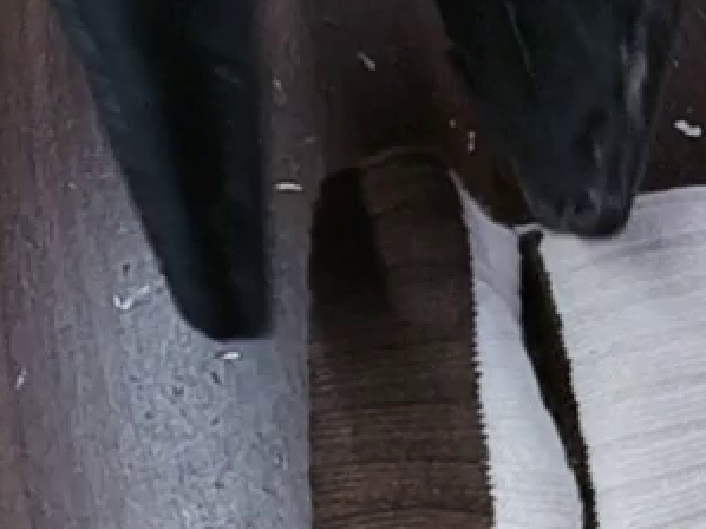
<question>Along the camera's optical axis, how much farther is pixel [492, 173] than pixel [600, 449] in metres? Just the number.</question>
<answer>0.032</answer>
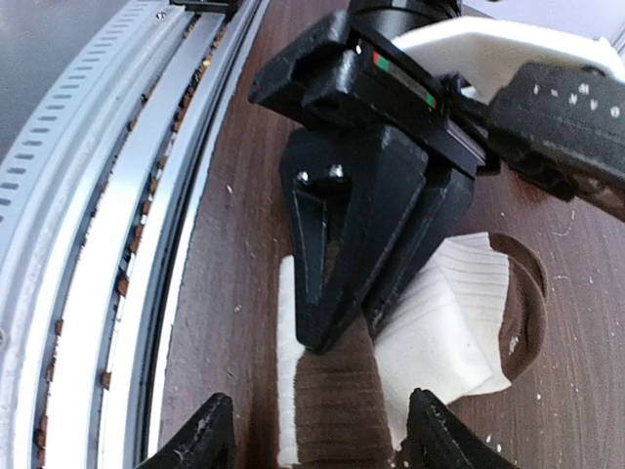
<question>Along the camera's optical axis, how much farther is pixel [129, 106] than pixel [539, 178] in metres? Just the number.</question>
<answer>0.104</answer>
